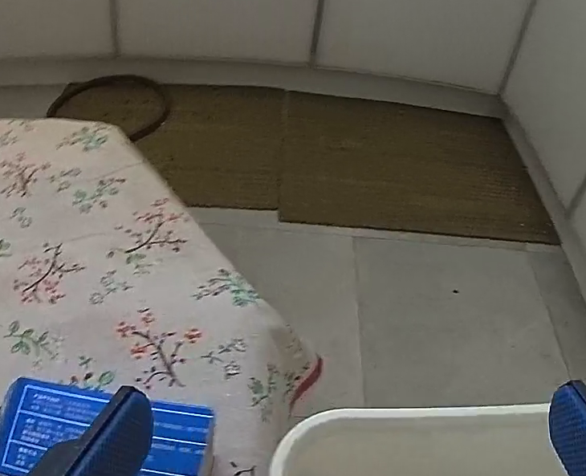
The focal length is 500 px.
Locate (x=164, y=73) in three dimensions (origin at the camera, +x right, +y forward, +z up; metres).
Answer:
(-0.276, 0.985, 0.346)

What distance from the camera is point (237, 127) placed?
0.916 m

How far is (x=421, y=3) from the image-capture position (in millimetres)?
833

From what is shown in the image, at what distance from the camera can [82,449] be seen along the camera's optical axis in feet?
0.272

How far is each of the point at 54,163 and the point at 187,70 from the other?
25.30 inches

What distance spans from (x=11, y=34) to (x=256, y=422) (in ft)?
3.298

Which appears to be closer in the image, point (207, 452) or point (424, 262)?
point (207, 452)

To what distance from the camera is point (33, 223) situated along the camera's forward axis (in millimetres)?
356

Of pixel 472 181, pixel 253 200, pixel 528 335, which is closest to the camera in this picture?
pixel 528 335

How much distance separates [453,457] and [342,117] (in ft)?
2.529

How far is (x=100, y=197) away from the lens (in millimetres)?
385

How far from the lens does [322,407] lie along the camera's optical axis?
1.800 ft

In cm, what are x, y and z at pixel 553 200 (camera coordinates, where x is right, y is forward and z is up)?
(45.8, 78.8, 7.0)

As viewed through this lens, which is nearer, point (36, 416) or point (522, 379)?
point (36, 416)

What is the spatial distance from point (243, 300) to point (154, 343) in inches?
2.74

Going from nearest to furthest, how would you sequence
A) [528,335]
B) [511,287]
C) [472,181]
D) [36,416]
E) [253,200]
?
[36,416], [528,335], [511,287], [253,200], [472,181]

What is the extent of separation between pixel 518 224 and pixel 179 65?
2.408 ft

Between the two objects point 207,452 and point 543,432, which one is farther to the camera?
point 543,432

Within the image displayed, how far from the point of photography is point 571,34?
2.205 feet

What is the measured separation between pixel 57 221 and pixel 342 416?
0.260 meters

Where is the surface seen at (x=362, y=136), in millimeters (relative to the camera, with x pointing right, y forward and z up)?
(130, 927, 194)

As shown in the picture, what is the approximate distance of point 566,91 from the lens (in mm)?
697

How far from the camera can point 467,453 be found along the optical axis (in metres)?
0.300
